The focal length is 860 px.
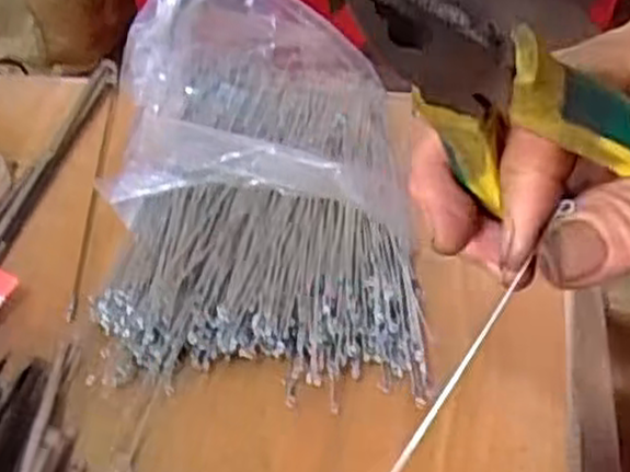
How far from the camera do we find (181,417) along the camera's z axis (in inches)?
12.88

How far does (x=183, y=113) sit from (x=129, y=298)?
11.5 centimetres

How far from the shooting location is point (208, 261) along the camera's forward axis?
364 millimetres

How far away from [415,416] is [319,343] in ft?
0.154

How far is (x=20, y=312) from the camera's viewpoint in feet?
1.209

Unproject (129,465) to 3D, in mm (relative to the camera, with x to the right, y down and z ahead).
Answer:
(-67, 83, 309)

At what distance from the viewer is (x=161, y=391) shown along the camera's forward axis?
13.17 inches

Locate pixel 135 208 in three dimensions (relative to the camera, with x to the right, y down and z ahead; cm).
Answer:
(-8.2, -1.2, 38.6)

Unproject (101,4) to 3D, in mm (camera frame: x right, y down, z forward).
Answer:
(-433, -469, 1711)

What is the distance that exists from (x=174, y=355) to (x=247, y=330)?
3.0 centimetres

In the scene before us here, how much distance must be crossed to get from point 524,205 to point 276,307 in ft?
0.492

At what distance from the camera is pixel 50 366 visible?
34.5 cm

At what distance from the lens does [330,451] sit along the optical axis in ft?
1.028

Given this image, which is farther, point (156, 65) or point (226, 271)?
point (156, 65)

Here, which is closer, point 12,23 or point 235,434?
point 235,434

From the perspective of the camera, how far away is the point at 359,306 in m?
0.352

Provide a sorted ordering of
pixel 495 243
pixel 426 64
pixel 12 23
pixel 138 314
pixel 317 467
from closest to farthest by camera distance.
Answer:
pixel 426 64 < pixel 495 243 < pixel 317 467 < pixel 138 314 < pixel 12 23

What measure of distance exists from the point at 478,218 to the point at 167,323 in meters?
0.150

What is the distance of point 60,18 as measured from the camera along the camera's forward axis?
1.677 meters

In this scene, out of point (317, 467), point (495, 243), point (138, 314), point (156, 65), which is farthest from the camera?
point (156, 65)

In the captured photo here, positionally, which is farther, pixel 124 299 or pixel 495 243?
pixel 124 299

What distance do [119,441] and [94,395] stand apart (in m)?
0.025

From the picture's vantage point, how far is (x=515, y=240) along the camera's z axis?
222 millimetres
